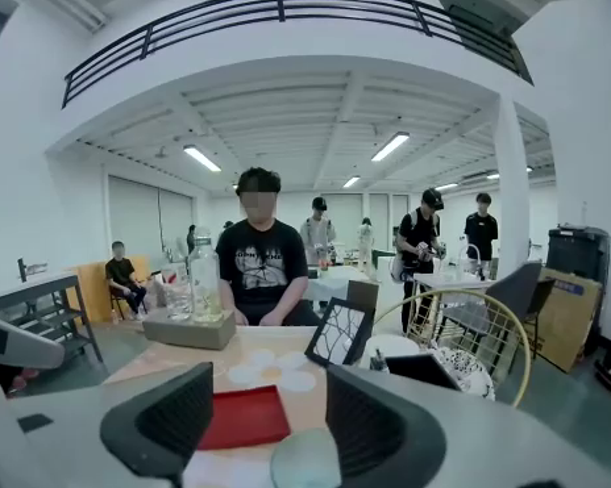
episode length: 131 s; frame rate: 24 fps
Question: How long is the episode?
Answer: The episode is 131 seconds long.

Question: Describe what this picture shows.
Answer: A person in a black graphic T-shirt sits across a table of household items, seen past two black gripper jaws, while other people stand or sit further back.

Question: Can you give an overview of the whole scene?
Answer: This is a wide-angle view of a large white indoor space with strip lights on the ceiling and a black railing on an upper level. A person sits behind a table with a red tray, a clear glass bottle and a round wire basket. Several other people are in the background, some standing near other tables.

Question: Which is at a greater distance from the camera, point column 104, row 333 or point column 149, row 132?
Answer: point column 149, row 132

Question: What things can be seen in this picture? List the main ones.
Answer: People, tables, red tray, glass bottle, wire basket, dark frame, gripper jaws, ceiling lights, railing

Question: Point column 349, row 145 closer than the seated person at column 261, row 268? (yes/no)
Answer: No.

